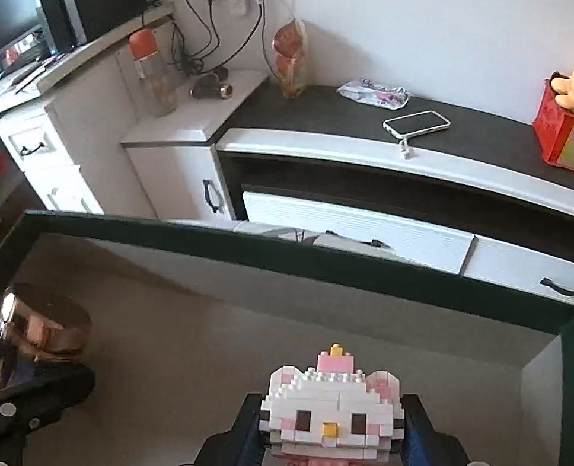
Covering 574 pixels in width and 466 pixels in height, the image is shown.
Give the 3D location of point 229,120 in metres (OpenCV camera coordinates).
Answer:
(-0.153, -0.300, 0.931)

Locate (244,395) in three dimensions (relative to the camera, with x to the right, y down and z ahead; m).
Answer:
(-0.019, 0.066, 0.140)

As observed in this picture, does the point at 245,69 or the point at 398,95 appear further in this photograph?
the point at 245,69

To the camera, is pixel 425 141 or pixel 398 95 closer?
pixel 425 141

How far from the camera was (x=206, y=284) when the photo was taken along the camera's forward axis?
158mm

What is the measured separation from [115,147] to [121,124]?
6.5cm

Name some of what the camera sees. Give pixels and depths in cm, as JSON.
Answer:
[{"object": "can", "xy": [41, 328], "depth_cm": 11.8}]

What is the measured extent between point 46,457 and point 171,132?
858 mm

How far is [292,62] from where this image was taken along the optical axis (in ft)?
2.990

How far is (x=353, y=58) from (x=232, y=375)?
3.243 feet

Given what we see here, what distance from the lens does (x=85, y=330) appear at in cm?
14.4

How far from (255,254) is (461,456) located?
0.326ft

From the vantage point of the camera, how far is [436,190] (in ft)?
2.661

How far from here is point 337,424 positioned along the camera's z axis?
88 mm

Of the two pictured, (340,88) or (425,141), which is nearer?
(425,141)

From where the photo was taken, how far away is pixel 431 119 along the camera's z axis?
0.842 metres

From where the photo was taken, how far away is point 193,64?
3.468 ft

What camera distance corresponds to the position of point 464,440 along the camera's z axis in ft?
0.374
